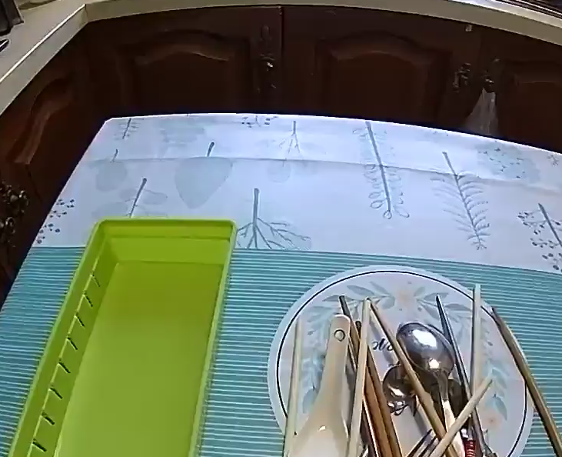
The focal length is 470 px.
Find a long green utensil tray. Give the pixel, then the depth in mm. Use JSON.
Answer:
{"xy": [134, 415], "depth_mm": 293}

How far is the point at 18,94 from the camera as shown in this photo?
1.869ft

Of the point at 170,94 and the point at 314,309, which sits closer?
the point at 314,309

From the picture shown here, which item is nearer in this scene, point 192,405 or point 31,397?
point 31,397

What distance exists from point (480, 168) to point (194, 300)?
0.361m

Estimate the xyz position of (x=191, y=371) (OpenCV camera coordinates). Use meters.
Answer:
(-0.064, 0.100, 0.320)

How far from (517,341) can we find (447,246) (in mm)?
111

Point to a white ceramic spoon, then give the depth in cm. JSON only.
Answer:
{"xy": [322, 431], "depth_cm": 28.5}

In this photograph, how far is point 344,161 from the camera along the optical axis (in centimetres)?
51.1

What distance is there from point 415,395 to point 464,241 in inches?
7.32

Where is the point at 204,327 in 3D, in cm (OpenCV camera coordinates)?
(-5.7, 7.4, 34.7)

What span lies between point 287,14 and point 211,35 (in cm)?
13.7

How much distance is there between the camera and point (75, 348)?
1.040 feet

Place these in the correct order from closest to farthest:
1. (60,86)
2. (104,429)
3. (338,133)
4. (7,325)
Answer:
(104,429)
(7,325)
(338,133)
(60,86)

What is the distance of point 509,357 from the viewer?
334mm

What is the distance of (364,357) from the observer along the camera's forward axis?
31.0cm

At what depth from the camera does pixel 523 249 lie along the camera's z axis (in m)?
0.424

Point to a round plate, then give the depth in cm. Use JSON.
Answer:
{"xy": [505, 365], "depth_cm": 32.9}

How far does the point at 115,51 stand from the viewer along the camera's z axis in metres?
0.812

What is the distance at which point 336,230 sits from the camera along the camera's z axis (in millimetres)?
431
